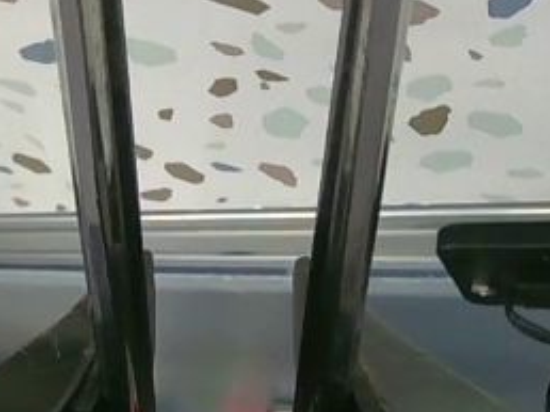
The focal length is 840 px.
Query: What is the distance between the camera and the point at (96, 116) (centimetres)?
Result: 8.1 cm
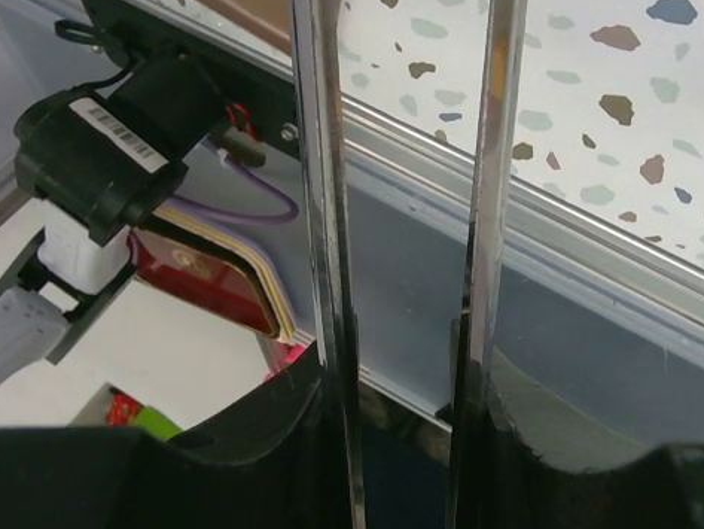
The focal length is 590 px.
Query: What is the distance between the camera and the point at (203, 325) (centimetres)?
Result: 226.6 cm
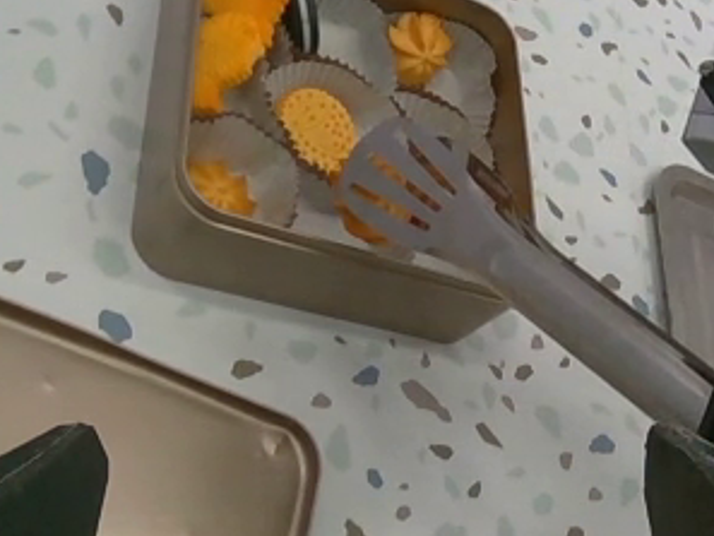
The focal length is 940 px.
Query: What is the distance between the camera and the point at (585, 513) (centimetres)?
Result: 47.5 cm
